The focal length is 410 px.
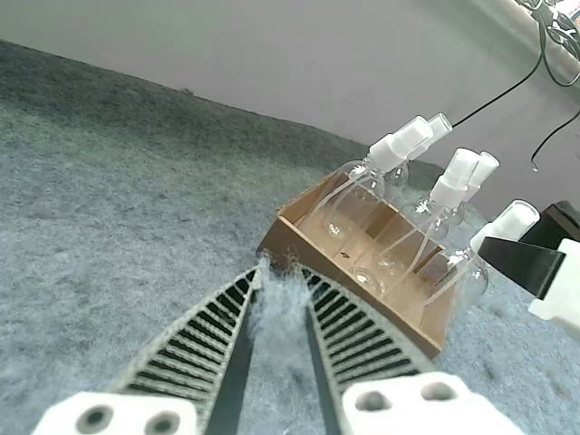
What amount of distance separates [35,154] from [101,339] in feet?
0.50

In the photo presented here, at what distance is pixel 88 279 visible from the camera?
0.24 meters

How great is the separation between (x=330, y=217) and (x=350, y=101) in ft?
0.73

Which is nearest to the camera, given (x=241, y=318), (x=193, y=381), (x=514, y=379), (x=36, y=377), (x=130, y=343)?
(x=193, y=381)

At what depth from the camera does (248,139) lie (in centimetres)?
47.4

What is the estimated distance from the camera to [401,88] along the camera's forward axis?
58.7 centimetres

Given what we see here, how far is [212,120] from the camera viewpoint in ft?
1.52

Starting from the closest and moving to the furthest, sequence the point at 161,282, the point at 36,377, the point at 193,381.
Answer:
the point at 193,381 → the point at 36,377 → the point at 161,282

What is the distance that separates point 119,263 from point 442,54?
1.689ft

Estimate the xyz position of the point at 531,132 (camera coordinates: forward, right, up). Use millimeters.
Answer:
(781, 460, 159)

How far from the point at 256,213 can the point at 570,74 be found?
24.98 inches

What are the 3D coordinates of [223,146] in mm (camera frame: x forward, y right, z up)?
(431, -70, 74)

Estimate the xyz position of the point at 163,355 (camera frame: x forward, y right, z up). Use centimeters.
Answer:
(9.2, -2.8, -3.1)

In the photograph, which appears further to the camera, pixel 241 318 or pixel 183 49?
pixel 183 49

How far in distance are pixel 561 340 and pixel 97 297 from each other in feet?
1.70

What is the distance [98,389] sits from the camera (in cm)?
19.7

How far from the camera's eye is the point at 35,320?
0.673 ft

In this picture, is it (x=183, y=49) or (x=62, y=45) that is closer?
(x=62, y=45)

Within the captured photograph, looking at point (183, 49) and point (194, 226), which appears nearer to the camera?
point (194, 226)

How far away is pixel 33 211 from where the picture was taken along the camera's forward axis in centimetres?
25.3

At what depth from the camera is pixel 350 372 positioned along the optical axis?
90 millimetres

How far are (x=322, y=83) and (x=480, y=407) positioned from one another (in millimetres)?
501

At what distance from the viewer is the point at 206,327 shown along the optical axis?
0.10 metres
